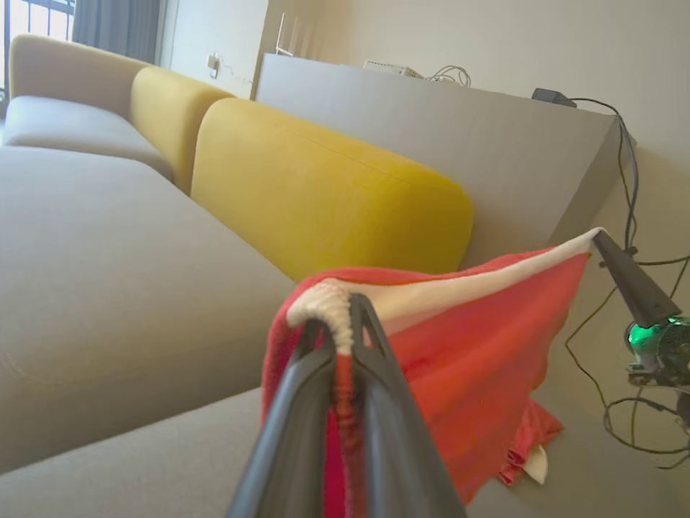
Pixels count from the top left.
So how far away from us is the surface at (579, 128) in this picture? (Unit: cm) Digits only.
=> 74.6
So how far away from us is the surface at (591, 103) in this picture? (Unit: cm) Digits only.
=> 89.4
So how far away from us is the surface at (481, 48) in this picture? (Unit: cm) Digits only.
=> 110.7
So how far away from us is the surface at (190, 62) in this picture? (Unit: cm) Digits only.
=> 224.4
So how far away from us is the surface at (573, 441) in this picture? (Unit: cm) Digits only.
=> 56.2
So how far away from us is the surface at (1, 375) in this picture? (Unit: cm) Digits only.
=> 41.9
